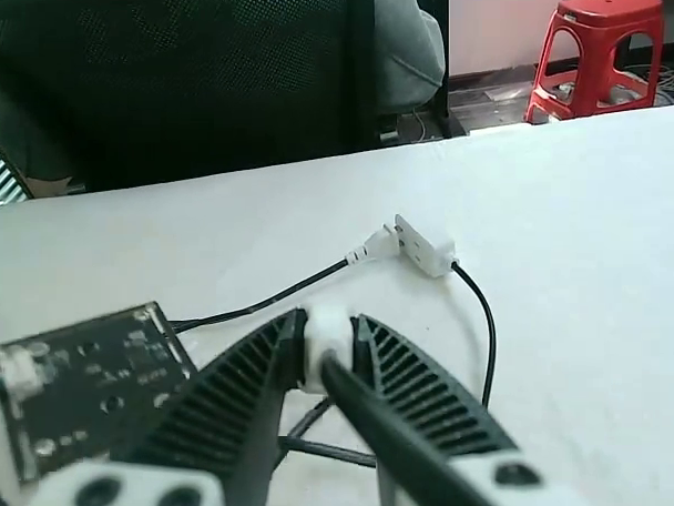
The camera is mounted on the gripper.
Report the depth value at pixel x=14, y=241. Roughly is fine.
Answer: around 46 cm
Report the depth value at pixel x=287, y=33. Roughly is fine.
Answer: around 58 cm
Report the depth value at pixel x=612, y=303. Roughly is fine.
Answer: around 30 cm
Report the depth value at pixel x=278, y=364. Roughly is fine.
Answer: around 11 cm
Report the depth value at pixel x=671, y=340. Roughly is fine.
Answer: around 28 cm
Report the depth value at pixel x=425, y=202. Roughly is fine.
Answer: around 41 cm
